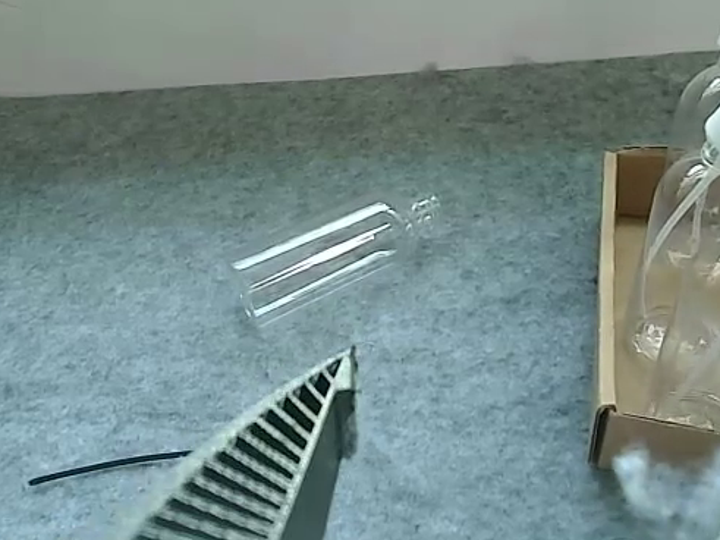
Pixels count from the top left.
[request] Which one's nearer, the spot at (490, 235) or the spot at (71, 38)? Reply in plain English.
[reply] It looks like the spot at (490, 235) is nearer.
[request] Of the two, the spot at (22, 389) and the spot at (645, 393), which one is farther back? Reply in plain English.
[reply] The spot at (22, 389) is deeper.
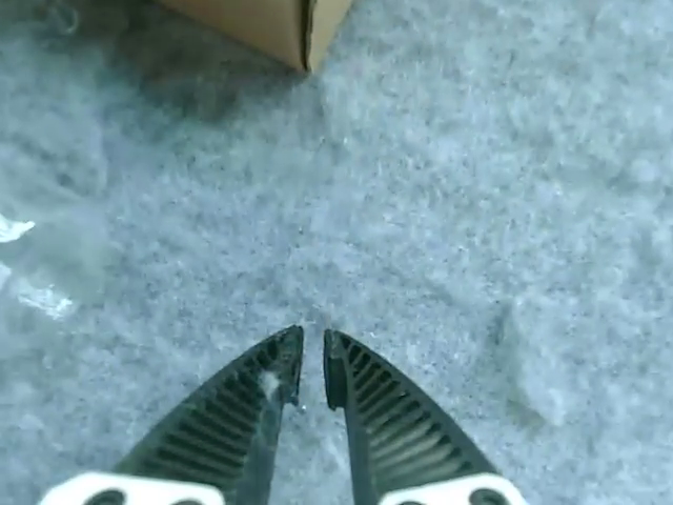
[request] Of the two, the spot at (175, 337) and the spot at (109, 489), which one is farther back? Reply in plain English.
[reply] The spot at (175, 337) is deeper.
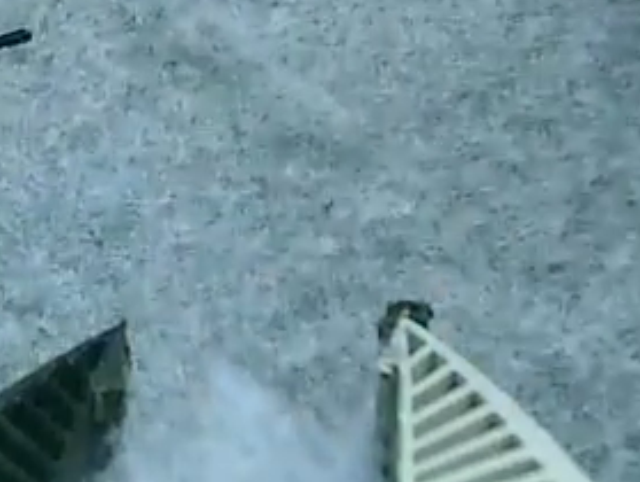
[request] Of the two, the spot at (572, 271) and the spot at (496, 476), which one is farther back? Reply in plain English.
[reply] The spot at (572, 271) is deeper.
